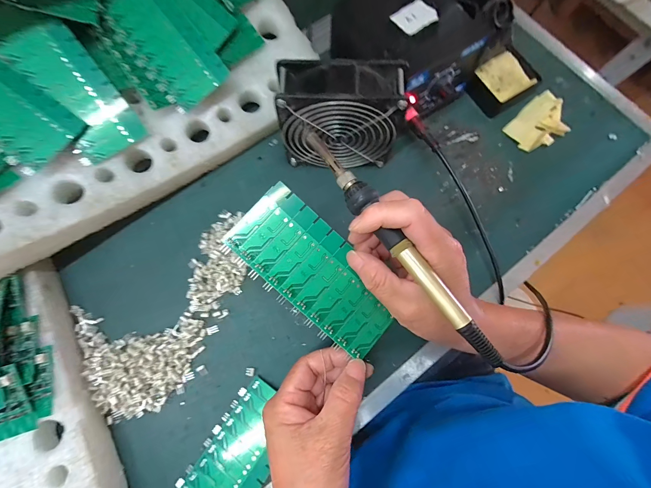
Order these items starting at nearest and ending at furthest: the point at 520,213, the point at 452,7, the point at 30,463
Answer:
the point at 30,463, the point at 452,7, the point at 520,213

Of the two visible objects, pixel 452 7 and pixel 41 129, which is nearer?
pixel 41 129

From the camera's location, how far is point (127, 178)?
306 mm

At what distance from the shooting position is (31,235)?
0.883 feet

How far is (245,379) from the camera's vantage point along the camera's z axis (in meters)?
0.308

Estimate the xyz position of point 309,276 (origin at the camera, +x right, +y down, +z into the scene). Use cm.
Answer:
(-1.2, 2.4, 22.5)

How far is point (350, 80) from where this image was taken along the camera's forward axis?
0.835 feet

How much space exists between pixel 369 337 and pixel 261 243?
0.110 metres

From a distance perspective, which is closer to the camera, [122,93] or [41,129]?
[41,129]

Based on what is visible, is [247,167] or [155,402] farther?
[247,167]

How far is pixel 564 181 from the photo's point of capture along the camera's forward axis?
14.24 inches

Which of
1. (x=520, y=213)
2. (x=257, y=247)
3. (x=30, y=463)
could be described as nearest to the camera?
(x=257, y=247)

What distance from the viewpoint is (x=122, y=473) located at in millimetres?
284

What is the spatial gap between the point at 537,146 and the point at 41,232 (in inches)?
21.18

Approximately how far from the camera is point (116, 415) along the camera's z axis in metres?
0.293

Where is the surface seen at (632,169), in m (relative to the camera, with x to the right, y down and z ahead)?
(0.380, -0.093, 0.364)

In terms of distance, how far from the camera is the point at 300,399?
0.701 ft

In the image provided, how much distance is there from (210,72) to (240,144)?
0.076m

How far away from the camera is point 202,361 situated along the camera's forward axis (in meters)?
0.313

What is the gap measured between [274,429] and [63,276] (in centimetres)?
30.0

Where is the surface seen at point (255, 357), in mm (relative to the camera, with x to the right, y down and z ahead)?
(-75, 121, 315)

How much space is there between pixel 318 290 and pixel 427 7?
315 millimetres

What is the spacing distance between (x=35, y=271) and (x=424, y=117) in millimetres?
468
